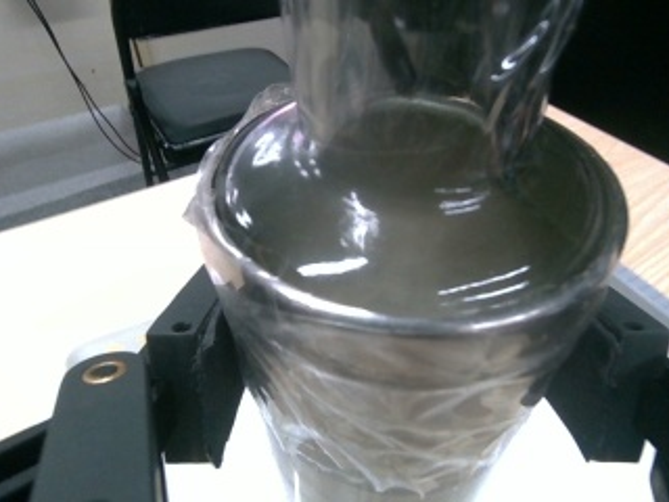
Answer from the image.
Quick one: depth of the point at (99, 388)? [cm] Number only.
6.3
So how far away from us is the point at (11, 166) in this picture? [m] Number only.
1.295
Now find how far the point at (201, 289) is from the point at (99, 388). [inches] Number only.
1.0
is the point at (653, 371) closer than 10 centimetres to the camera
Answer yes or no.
Yes.
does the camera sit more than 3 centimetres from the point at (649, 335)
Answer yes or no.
Yes.
